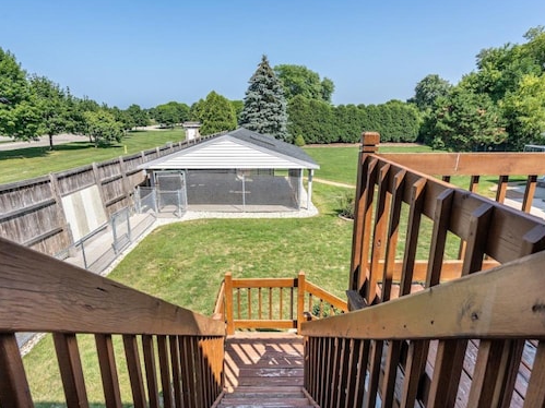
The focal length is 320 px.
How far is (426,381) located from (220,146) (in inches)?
451

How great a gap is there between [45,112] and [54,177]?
84.1 ft

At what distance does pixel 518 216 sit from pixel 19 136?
31004 millimetres

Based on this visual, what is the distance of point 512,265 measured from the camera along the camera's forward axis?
605 mm

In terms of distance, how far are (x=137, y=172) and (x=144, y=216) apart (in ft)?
6.65

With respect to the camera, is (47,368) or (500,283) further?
(47,368)

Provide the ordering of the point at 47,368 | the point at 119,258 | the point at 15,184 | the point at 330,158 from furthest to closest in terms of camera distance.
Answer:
the point at 330,158 > the point at 119,258 > the point at 15,184 > the point at 47,368

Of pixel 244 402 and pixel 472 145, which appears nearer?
pixel 244 402

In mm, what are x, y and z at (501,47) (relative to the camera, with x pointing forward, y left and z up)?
(33000, -22716, 15579)

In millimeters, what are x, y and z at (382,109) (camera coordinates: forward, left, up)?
(34615, -11609, 10009)

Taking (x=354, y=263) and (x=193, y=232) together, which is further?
(x=193, y=232)

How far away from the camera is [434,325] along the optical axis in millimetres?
886

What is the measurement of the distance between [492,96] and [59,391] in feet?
117

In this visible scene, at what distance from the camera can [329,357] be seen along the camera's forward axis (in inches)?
92.4

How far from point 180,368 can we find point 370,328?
47.9 inches

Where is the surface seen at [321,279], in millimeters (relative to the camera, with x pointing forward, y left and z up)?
(6829, -1024, -1601)

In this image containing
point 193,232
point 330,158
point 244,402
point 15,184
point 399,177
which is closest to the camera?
point 399,177

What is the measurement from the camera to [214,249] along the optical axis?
8500mm

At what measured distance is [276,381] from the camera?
407 cm

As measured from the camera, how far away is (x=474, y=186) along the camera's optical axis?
253 centimetres

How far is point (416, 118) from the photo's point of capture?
35.6 meters

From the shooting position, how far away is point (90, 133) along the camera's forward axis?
31.7m

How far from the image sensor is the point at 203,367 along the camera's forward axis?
2.57 meters
